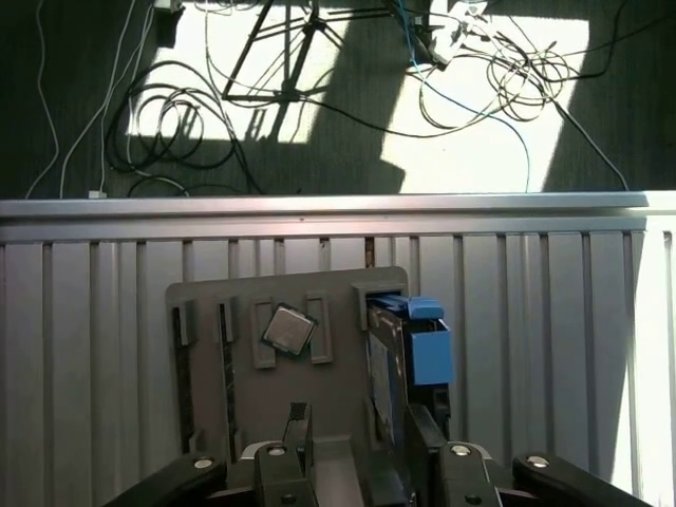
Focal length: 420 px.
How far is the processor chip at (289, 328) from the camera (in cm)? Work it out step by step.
Physical span ≈ 3.4 cm
Opposite edges: (280, 349), (298, 312)
Apparent span = √((298 - 280)² + (349 - 312)²) = 41 px
Distance = focal length · physical span / apparent span = 420 · 3.4 / 41 = 34.8 cm
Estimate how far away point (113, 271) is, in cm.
36.0
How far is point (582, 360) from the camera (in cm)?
37.8
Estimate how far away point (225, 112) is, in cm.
121.6
